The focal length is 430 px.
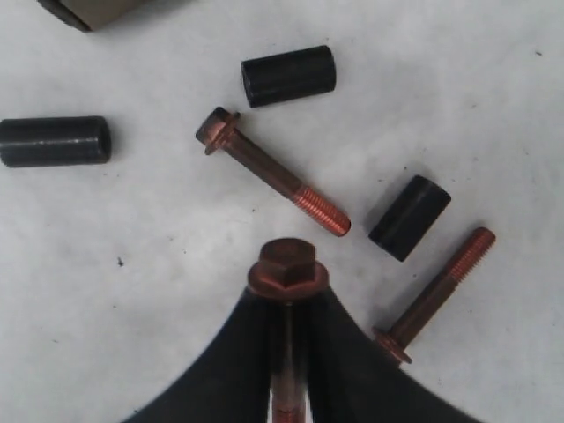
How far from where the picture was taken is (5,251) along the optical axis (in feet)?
0.57

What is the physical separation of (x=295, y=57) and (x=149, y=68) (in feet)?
0.19

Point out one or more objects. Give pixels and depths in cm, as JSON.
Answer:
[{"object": "bolt", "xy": [286, 267], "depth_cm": 9.5}]

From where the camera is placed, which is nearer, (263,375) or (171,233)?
(263,375)

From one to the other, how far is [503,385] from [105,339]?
0.19m

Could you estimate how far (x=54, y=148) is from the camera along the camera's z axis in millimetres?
156

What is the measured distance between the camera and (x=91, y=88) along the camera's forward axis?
0.556ft

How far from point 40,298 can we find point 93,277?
23mm

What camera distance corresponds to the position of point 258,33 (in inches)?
6.91

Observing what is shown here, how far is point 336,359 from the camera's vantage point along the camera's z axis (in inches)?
3.09

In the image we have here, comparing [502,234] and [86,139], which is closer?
[86,139]

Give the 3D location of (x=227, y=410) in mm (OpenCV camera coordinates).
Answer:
(-8, 31, 63)

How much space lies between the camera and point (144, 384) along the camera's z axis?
0.19 meters

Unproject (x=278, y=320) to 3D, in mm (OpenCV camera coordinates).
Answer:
(-1, 28, 97)

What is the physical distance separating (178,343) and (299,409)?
0.309ft

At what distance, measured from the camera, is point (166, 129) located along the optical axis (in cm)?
17.6

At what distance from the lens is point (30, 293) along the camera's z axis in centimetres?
17.8

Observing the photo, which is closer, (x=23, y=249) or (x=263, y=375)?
(x=263, y=375)
